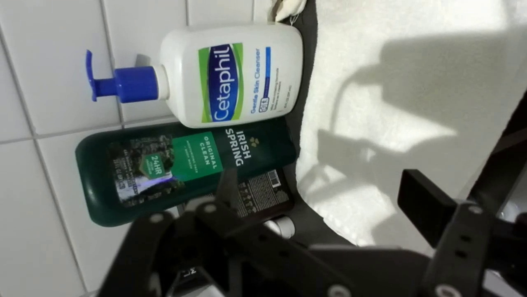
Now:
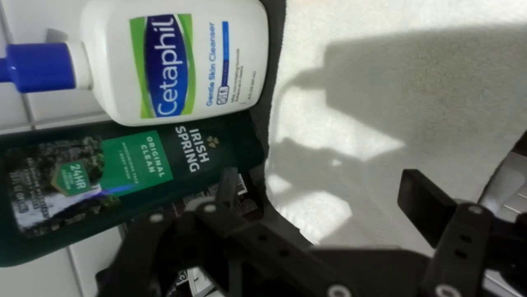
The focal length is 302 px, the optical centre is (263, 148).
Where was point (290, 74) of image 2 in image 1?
[319, 89]
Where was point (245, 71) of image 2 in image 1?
[282, 85]
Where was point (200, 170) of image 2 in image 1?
[243, 164]
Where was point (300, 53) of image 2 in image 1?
[327, 73]
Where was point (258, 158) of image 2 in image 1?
[291, 157]
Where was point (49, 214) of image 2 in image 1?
[138, 191]
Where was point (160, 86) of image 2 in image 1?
[217, 98]
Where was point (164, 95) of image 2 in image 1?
[219, 105]
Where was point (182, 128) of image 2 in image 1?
[230, 130]
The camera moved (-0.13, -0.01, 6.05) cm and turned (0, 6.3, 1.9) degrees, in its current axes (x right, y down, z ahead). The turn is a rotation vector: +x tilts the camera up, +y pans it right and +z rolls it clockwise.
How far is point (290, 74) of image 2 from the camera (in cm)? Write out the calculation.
Match in image 1: (319, 89)
Lens distortion: small
Corrected for the turn = (319, 89) rotated by (0, -6.3, -1.9) degrees = (283, 89)
Parallax in y = 89 − 74 = 15 px
Pixels from centre = 89 − 148 = -59 px
Depth = (focal length × move down − pixels from centre × move ahead) / parallax = (302 × (-0.01) − (-59) × 6.05) / 15 = (-3.02 − (-356.95)) / 15 = 353.93 / 15 = 23.6 cm
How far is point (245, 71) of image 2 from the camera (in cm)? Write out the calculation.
Match in image 1: (282, 85)
Lens distortion: small
Corrected for the turn = (282, 85) rotated by (0, -6.3, -1.9) degrees = (247, 85)
Parallax in y = 85 − 71 = 14 px
Pixels from centre = 85 − 148 = -63 px
Depth = (focal length × move down − pixels from centre × move ahead) / parallax = (302 × (-0.01) − (-63) × 6.05) / 14 = (-3.02 − (-381.15)) / 14 = 378.13 / 14 = 27.0 cm
